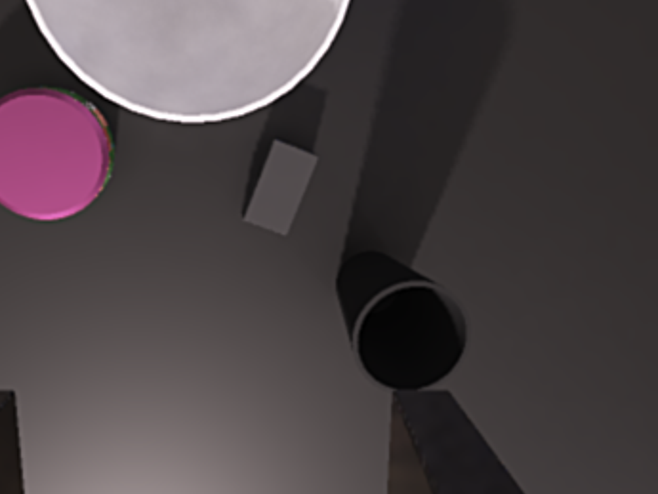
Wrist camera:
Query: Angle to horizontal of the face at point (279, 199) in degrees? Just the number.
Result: 0
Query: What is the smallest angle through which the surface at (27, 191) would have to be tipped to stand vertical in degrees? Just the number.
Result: 90
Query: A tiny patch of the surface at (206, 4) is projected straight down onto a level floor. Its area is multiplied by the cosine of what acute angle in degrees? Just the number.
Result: 0
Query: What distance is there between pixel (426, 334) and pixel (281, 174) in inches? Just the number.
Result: 5.8
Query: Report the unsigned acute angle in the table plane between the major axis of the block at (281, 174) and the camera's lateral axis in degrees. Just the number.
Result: 67
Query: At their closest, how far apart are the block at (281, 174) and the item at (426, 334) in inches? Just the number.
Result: 2.1
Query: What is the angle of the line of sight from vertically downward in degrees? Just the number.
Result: 19
